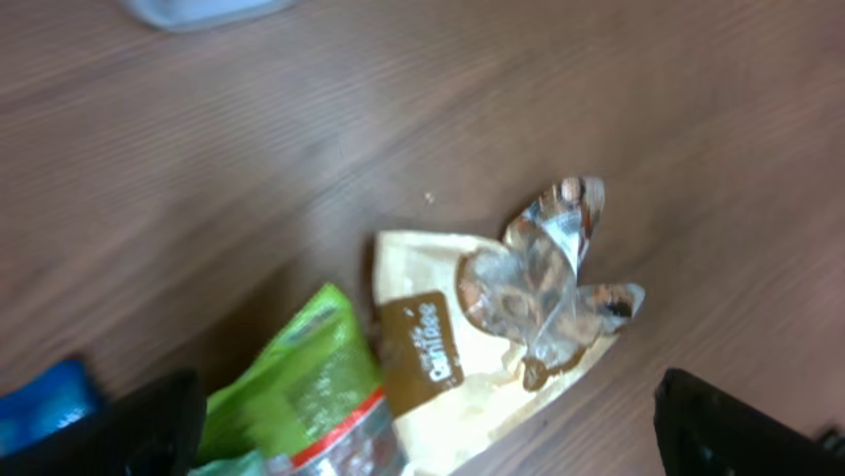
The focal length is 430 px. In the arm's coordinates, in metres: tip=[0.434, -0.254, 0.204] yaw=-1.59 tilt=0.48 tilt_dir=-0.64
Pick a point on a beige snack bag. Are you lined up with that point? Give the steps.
Beige snack bag: at (497, 331)
Going straight down, the gripper lands at: (335, 264)
Gap right in the picture ~ 0.107 m
Gap up in the picture ~ -0.044 m
Picture right, in the arm's axes = (cos(yaw), sin(yaw)) = (cos(-1.59), sin(-1.59)) = (-0.019, -1.000)
Picture up, in the arm's axes = (-sin(yaw), cos(yaw)) = (1.000, -0.019)
Move = gap right * picture right + gap up * picture up = 0.107 * (-0.019, -1.000) + (-0.044) * (1.000, -0.019) = (-0.046, -0.106) m
Goal = tip + move = (0.434, -0.254) + (-0.046, -0.106) = (0.388, -0.360) m
Length of the move = sqrt((-0.046)**2 + (-0.106)**2) = 0.116 m
Lined up (within 0.02 m)? 0.116 >= 0.02, so no
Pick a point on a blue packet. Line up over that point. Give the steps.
Blue packet: at (57, 398)
Going straight down, the gripper lands at: (335, 264)
Gap right in the picture ~ -0.156 m
Gap up in the picture ~ -0.068 m
Picture right, in the arm's axes = (cos(yaw), sin(yaw)) = (cos(-1.59), sin(-1.59)) = (-0.019, -1.000)
Picture up, in the arm's axes = (-sin(yaw), cos(yaw)) = (1.000, -0.019)
Move = gap right * picture right + gap up * picture up = -0.156 * (-0.019, -1.000) + (-0.068) * (1.000, -0.019) = (-0.065, 0.157) m
Goal = tip + move = (0.434, -0.254) + (-0.065, 0.157) = (0.369, -0.097) m
Length of the move = sqrt((-0.065)**2 + 0.157**2) = 0.170 m
Lined up before the move (within 0.02 m)? 0.170 >= 0.02, so no
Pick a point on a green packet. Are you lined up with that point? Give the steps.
Green packet: at (304, 411)
Going straight down, the gripper lands at: (335, 264)
Gap right in the picture ~ -0.022 m
Gap up in the picture ~ -0.087 m
Picture right, in the arm's axes = (cos(yaw), sin(yaw)) = (cos(-1.59), sin(-1.59)) = (-0.019, -1.000)
Picture up, in the arm's axes = (-sin(yaw), cos(yaw)) = (1.000, -0.019)
Move = gap right * picture right + gap up * picture up = -0.022 * (-0.019, -1.000) + (-0.087) * (1.000, -0.019) = (-0.087, 0.024) m
Goal = tip + move = (0.434, -0.254) + (-0.087, 0.024) = (0.347, -0.230) m
Length of the move = sqrt((-0.087)**2 + 0.024**2) = 0.090 m
Lined up (within 0.02 m)? 0.090 >= 0.02, so no
